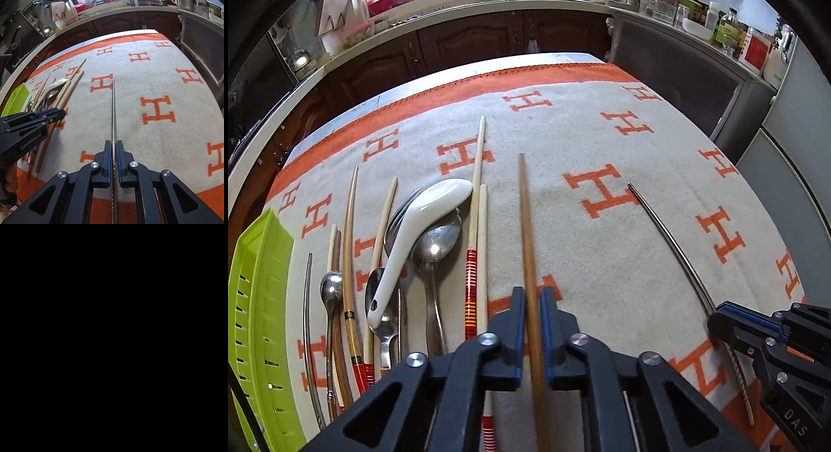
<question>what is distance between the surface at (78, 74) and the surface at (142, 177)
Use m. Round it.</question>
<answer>0.25</answer>
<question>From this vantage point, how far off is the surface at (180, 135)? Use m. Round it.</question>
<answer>0.11</answer>
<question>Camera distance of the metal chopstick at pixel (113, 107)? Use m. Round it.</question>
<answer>0.16</answer>
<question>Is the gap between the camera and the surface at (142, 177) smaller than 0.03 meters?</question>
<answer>No.</answer>
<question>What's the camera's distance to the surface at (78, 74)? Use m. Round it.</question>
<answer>0.24</answer>
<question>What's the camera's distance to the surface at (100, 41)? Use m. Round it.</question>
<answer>0.34</answer>
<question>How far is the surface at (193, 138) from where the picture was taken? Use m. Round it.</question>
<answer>0.10</answer>
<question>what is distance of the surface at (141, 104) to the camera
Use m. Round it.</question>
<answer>0.15</answer>
